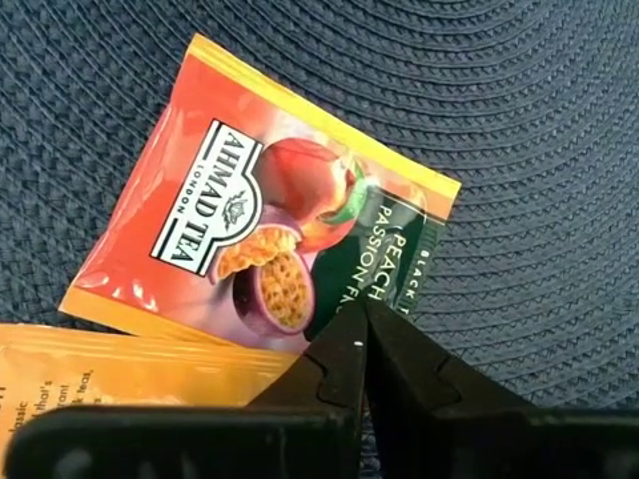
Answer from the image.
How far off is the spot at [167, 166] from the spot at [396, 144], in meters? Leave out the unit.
0.056

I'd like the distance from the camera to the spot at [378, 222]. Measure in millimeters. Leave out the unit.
103

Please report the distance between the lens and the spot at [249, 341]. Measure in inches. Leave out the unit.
3.7

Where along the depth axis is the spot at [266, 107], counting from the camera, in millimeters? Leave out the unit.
100

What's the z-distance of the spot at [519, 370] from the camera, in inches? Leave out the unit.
4.4

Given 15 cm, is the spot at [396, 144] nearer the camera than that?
Yes

